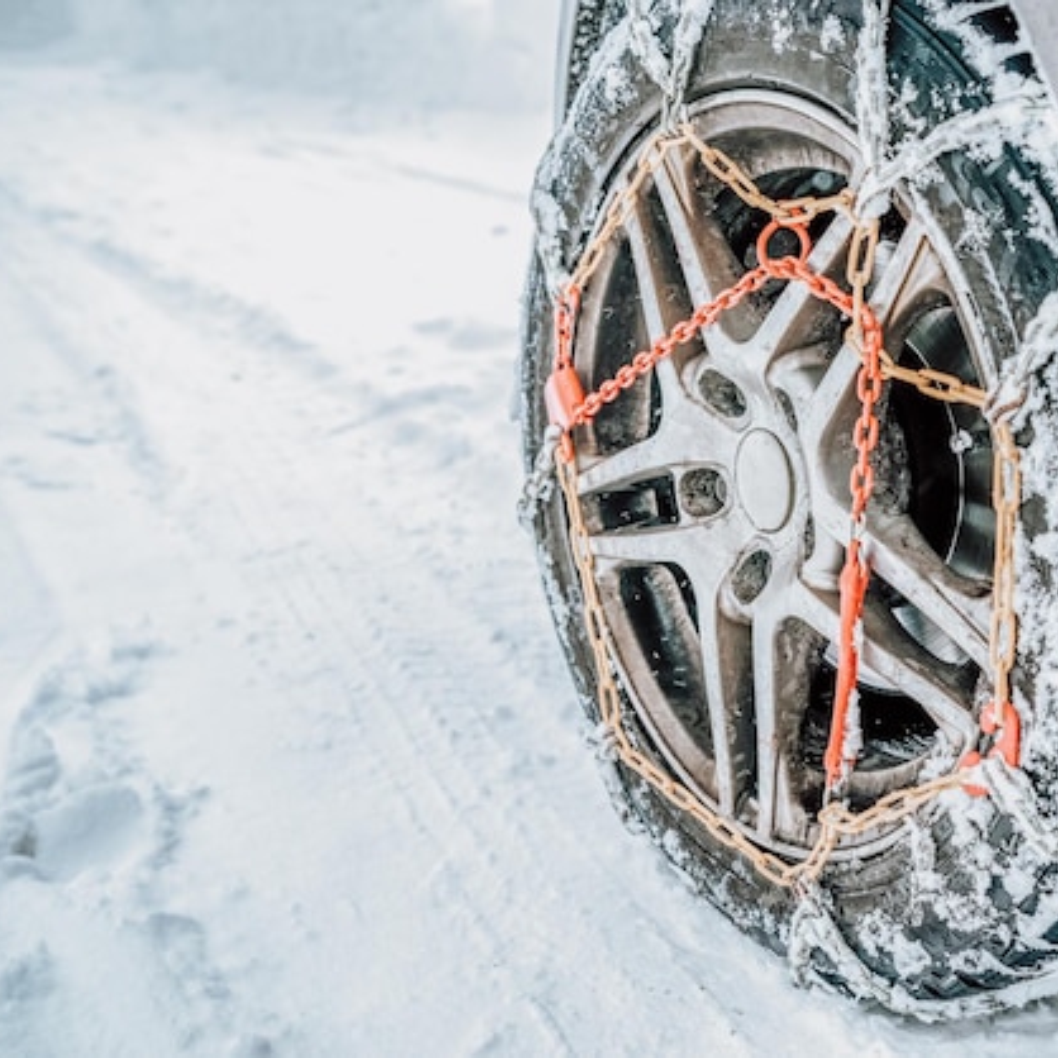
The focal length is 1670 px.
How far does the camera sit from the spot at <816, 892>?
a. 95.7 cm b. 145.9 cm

a. 95.7 cm

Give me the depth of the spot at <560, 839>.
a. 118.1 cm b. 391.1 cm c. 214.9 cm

a. 118.1 cm

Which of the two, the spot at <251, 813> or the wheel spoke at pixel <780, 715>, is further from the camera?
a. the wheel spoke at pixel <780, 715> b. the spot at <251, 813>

b. the spot at <251, 813>

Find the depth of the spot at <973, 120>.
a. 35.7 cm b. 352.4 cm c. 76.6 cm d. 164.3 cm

c. 76.6 cm

